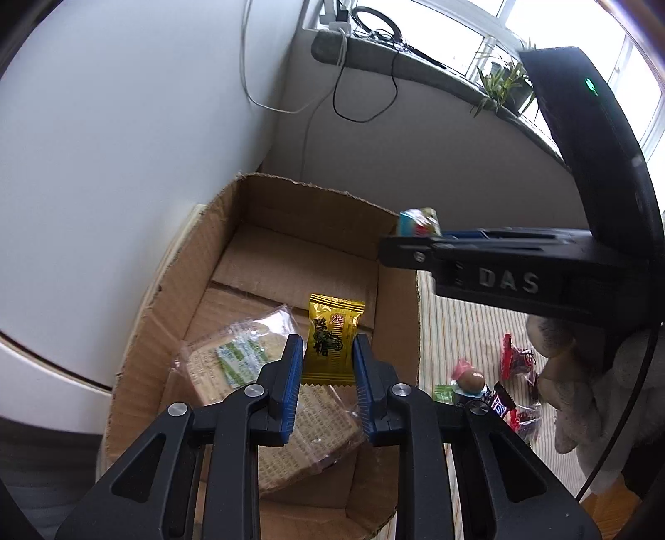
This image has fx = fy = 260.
### I want the one farther from the camera, pixel x=348, y=173 or pixel x=427, y=326.
pixel x=348, y=173

### Pixel x=199, y=366 — depth? (Unit: m) Round it.
0.14

### How far does pixel x=412, y=96 lie from the point of view of this shot? (Unit: m) Round it.
0.44

### Tell me the distance from the viewpoint to pixel x=345, y=378. (Unit: m) Round it.
0.12

### please estimate depth for pixel x=234, y=204
(Unit: m) Round it.
0.22

### what is distance between pixel x=199, y=366 and pixel x=345, y=378
(Unit: m) Round it.
0.09

